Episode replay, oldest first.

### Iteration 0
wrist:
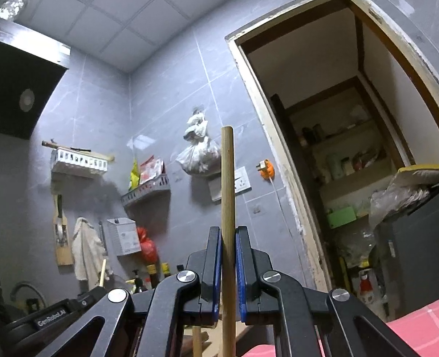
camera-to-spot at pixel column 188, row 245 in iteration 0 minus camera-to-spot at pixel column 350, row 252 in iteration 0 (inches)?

-27.1 in.

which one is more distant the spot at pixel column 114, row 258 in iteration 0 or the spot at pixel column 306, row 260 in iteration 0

The spot at pixel column 114, row 258 in iteration 0.


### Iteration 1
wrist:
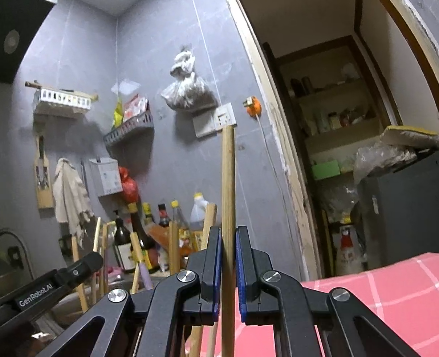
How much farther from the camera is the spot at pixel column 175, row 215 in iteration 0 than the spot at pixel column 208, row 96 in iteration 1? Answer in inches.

7.8 in.

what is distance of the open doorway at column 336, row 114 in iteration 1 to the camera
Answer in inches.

69.1 in.

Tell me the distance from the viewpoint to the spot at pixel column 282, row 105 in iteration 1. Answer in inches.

30.2 in.

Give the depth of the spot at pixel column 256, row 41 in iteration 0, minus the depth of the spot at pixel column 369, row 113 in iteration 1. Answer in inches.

-23.3 in.

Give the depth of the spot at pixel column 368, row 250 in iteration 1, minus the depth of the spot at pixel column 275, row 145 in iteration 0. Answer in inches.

16.9 in.

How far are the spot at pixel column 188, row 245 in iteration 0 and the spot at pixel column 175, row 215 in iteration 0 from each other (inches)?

6.0 in.

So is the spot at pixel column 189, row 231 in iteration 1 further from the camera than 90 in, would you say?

No.

